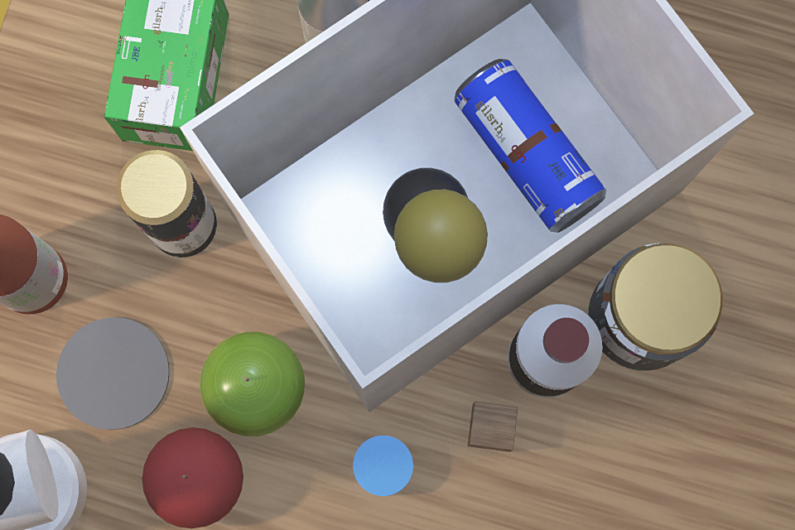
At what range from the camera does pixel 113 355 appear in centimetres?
103.9

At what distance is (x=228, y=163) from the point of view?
3.142 ft

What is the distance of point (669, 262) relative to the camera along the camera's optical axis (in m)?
0.952

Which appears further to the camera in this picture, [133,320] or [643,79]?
[133,320]

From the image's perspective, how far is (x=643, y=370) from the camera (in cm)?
103.5

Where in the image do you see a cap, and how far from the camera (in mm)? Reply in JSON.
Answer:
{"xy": [383, 465], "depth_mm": 1003}

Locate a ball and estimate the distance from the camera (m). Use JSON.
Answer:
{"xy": [440, 236], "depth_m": 0.930}

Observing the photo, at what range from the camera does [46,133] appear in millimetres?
1073

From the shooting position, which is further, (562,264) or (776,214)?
(776,214)

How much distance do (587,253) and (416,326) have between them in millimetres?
143

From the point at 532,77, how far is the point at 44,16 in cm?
39.6

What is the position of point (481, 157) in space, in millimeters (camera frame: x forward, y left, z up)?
(1067, -66, 85)

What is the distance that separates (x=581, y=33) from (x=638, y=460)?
327 millimetres

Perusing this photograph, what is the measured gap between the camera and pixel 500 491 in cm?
102.6

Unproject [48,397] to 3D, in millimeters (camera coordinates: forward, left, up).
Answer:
(1037, 268, -101)

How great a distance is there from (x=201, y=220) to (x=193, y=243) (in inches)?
1.25

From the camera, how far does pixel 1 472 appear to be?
2.848 feet

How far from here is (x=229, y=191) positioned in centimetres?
84.0

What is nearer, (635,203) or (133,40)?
(635,203)
